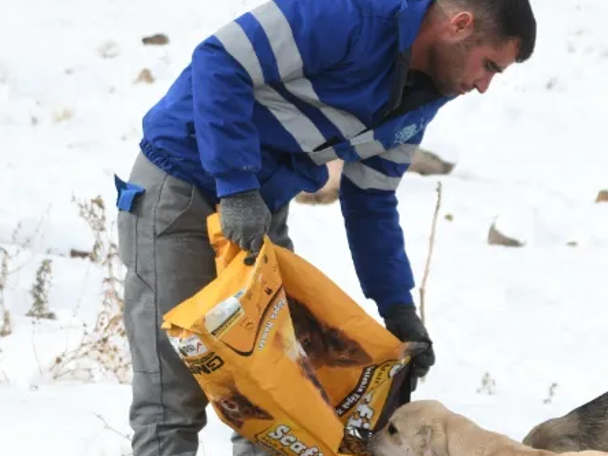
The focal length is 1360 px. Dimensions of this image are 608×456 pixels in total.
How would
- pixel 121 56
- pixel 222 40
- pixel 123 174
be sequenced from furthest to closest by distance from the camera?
pixel 121 56 > pixel 123 174 > pixel 222 40

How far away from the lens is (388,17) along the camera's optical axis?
441 centimetres

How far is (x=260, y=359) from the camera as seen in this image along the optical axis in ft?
14.0

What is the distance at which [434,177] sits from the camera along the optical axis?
13554 millimetres

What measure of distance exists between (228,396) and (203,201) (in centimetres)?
65

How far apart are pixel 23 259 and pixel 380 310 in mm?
6388

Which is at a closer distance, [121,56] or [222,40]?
[222,40]

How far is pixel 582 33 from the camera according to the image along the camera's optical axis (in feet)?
63.8

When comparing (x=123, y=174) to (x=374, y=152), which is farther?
(x=123, y=174)

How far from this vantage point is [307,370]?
177 inches

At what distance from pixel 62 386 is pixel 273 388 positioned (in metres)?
3.52

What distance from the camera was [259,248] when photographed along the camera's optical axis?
14.1ft

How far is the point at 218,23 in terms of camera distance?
22.3m

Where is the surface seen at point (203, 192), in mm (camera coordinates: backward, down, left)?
(-4530, -116, 327)

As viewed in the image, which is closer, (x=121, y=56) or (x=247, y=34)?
(x=247, y=34)

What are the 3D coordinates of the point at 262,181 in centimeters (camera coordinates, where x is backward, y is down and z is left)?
(-456, -15, 14)

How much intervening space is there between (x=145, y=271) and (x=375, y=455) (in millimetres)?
992

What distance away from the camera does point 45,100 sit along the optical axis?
18.5m

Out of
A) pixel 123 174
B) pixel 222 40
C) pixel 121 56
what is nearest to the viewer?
pixel 222 40

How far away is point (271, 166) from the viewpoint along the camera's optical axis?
4.55 meters

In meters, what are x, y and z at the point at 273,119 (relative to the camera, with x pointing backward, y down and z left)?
(-4.46, -0.35, 0.10)

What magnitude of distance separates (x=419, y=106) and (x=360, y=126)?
219 millimetres

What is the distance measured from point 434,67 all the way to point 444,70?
4cm
